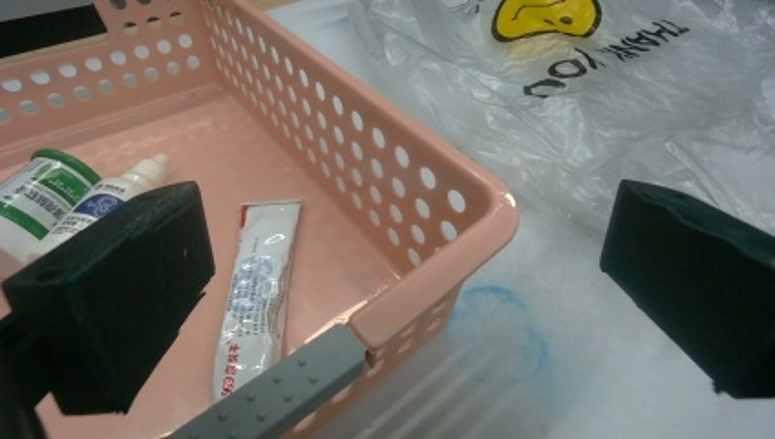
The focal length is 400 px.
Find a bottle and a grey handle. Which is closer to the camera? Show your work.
Bottle: pixel (114, 189), depth ~ 19.3 cm
Grey handle: pixel (267, 406), depth ~ 8.0 cm
Depths: 8.0 < 19.3
Answer: grey handle
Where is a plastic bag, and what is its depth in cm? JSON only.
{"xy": [587, 94], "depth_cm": 31.3}
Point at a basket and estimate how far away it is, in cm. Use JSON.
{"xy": [200, 86], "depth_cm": 30.6}
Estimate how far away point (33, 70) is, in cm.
24.5
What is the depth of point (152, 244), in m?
0.066
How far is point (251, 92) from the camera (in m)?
0.263
